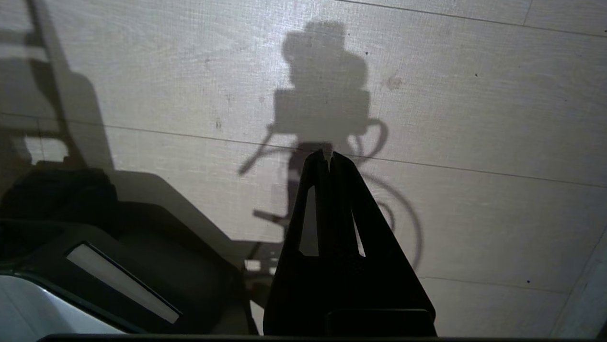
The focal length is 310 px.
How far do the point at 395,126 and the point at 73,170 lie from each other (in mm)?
479

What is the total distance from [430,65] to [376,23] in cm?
9.0

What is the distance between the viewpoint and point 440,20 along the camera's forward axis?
0.385 m

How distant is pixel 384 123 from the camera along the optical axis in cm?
43.2

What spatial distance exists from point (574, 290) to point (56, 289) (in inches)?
28.53

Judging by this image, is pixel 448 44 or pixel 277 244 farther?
pixel 277 244

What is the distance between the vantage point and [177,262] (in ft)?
1.470

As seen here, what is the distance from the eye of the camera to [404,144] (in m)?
0.441

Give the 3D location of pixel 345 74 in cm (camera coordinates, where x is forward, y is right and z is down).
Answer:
(40.9, 5.6, -12.8)

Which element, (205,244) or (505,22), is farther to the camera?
(205,244)

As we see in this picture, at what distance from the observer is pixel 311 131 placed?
437 mm

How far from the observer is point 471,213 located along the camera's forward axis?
18.81 inches

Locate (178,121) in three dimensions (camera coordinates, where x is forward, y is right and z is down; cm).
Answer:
(43.6, -17.5, -7.0)

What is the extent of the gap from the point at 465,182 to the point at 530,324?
1.045ft

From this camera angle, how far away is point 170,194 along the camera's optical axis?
0.475 m

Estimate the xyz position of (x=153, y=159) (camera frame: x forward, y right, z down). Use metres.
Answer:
(0.456, -0.221, -0.017)

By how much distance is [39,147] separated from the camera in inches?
17.75

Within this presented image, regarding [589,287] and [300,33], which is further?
[589,287]

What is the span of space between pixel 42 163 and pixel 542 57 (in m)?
0.715

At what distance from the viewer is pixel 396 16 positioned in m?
0.384

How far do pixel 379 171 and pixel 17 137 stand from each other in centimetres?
52.7
